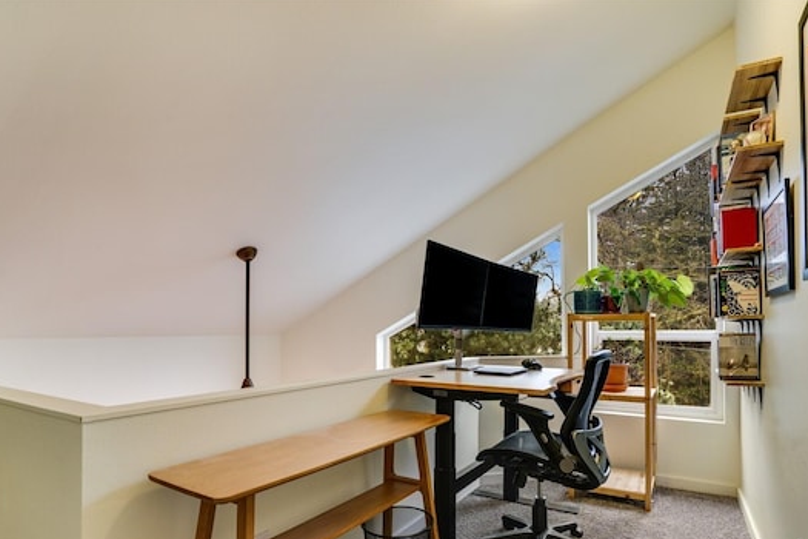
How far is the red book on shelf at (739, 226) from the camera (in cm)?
212.1
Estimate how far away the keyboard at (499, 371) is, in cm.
258.6
